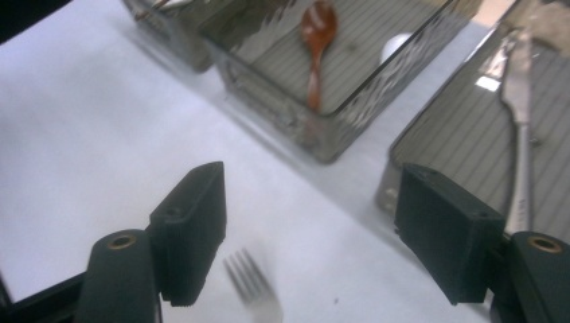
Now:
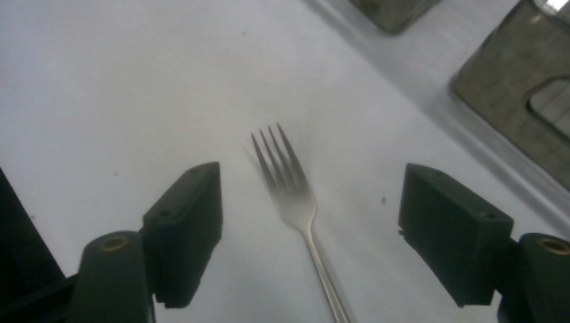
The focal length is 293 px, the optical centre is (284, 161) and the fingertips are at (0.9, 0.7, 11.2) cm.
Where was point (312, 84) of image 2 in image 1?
[271, 209]
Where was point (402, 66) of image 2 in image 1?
[338, 187]
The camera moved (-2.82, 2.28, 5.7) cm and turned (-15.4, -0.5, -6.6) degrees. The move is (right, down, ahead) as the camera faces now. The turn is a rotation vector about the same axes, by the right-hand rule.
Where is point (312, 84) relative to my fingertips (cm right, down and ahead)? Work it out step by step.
Same point in image 1: (271, 209)
Lens distortion: small
Without the rotation = (271, 209) rotated by (15.4, 0.5, 6.6) degrees = (273, 128)
Disparity in y = 128 - 84 = 44 px
Pixels from centre = 128 - 161 = -33 px
Depth = (focal length * move down - pixels from centre * move ahead) / disparity = (293 * 2.28 - (-33) * 5.7) / 44 = (668.04 - (-188.1)) / 44 = 856.14 / 44 = 19.5 cm
Right of the camera = (x - centre x) * depth / focal length = (312 - 284) * 19.5 / 293 = 1.9 cm
Down from the camera = (y - centre y) * depth / focal length = (84 - 161) * 19.5 / 293 = -5.1 cm
From the fingertips = (right, down, depth) - fingertips = (1.9, -5.1, 19.5) - (0.9, 0.7, 11.2) = (1.0, -5.8, 8.3) cm
Would closing now pinch that exact spot? no
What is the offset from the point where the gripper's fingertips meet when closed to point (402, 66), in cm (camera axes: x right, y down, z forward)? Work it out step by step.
Same point in image 1: (338, 187)
Lens distortion: small
Without the rotation = (338, 187) rotated by (15.4, 0.5, 6.6) degrees = (342, 114)
Disparity in x = 342 - 402 = -60 px
Pixels from centre = 342 - 284 = 58 px
Depth = (focal length * move right - pixels from centre * move ahead) / disparity = (293 * (-2.82) - 58 * 5.7) / (-60) = (-826.26 - 330.6) / (-60) = -1156.86 / (-60) = 19.3 cm
Right of the camera = (x - centre x) * depth / focal length = (402 - 284) * 19.3 / 293 = 7.8 cm
Down from the camera = (y - centre y) * depth / focal length = (66 - 161) * 19.3 / 293 = -6.3 cm
From the fingertips = (right, down, depth) - fingertips = (7.8, -6.3, 19.3) - (0.9, 0.7, 11.2) = (6.9, -7.0, 8.1) cm
Would closing now pinch that exact spot? no
